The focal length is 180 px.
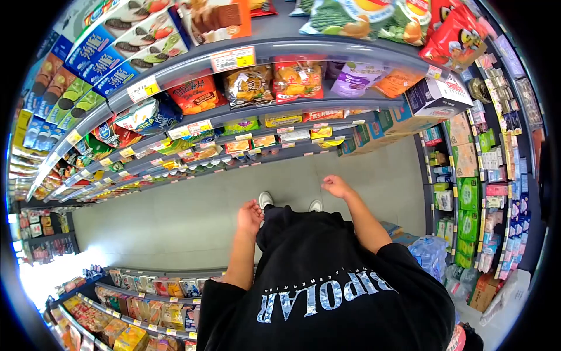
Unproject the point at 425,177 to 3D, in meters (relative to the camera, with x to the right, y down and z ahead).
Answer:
(1.569, -0.035, 1.464)

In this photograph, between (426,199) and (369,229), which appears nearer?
(369,229)

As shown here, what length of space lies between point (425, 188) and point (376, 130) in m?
1.29

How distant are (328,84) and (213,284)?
0.69 metres

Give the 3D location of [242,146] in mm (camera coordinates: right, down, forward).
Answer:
(-204, -187, 950)

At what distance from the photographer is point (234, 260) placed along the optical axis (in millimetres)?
472

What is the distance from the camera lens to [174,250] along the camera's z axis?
1.43 metres

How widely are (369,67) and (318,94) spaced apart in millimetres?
181

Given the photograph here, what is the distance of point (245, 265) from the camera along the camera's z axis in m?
0.47

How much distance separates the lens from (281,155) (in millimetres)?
1319

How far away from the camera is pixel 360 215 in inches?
19.24

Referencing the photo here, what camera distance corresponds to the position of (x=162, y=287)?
1.10m

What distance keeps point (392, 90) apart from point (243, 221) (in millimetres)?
676

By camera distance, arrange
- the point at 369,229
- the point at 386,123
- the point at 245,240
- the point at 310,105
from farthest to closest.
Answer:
the point at 386,123, the point at 310,105, the point at 245,240, the point at 369,229

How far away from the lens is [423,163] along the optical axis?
1.46m

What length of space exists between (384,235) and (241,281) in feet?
1.34

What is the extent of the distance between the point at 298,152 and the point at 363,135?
51.1 cm

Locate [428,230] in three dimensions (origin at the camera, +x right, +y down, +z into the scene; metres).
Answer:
(1.699, 0.560, 1.469)

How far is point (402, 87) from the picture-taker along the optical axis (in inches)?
17.36

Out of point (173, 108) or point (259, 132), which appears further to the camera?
point (259, 132)

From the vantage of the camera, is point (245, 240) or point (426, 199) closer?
point (245, 240)

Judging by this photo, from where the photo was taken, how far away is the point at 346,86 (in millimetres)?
462

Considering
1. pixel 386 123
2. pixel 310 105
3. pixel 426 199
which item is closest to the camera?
pixel 310 105
